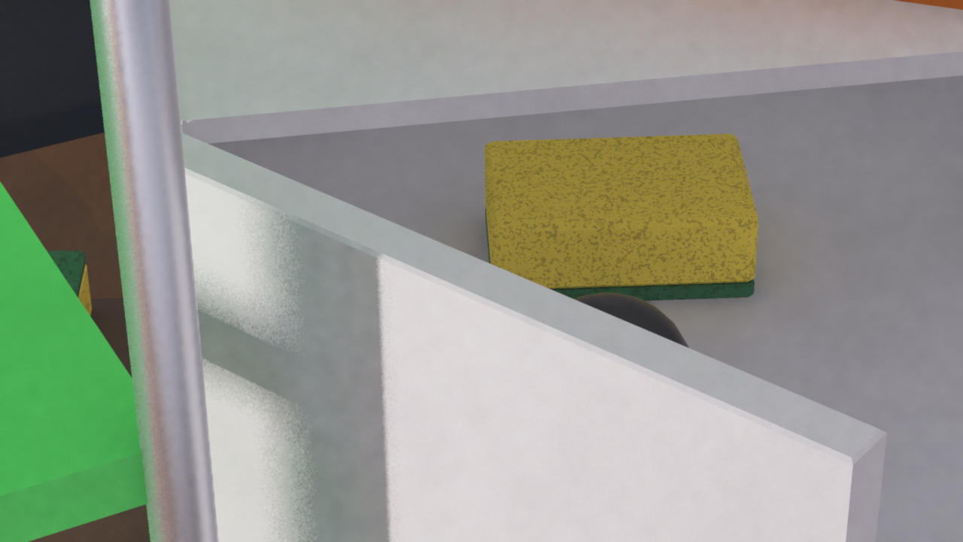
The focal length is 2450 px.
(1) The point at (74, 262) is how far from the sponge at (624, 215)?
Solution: About 407 mm
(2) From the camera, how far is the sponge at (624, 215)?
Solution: About 868 mm
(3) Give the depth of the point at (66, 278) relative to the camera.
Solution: About 1179 mm
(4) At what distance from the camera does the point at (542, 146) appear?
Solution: About 908 mm
